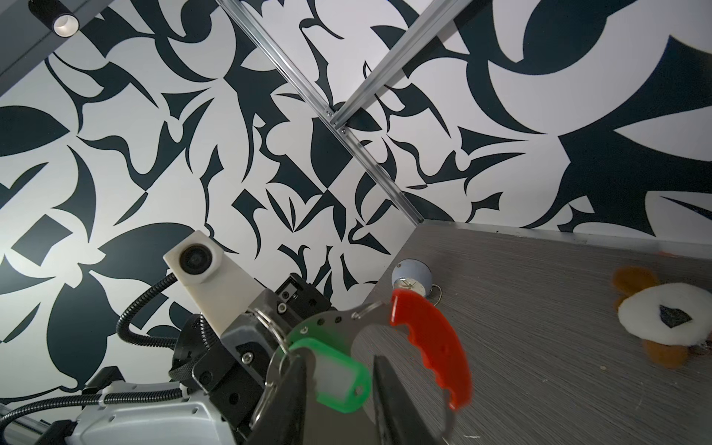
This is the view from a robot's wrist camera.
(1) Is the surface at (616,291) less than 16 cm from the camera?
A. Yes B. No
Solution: B
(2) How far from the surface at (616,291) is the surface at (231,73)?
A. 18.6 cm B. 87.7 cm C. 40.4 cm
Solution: B
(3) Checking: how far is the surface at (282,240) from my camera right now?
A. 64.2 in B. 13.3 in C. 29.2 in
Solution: C
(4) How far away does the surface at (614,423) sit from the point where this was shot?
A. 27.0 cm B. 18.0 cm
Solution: A
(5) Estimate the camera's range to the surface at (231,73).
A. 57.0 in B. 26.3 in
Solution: B
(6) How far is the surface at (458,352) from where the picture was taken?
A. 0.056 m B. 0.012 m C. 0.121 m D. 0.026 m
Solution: C
